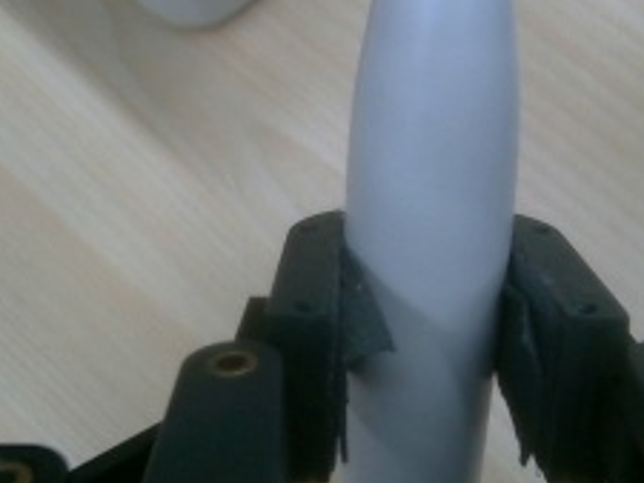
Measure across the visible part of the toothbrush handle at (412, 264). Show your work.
Actual size ≈ 2.1 cm
Edge pixels: (359, 261), (505, 271)
Apparent size = √((505 − 359)² + (271 − 261)²) = 146 px
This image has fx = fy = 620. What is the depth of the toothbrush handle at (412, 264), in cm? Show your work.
Distance from the camera = focal length × actual size / apparent size = 620 × 2.1 / 146 = 8.9 cm
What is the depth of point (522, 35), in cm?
22.5
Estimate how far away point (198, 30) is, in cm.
22.3
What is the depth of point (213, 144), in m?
0.214
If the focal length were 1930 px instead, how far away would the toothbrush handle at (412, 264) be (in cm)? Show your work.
Distance from the camera = focal length × actual size / apparent size = 1930 × 2.1 / 146 = 27.8 cm
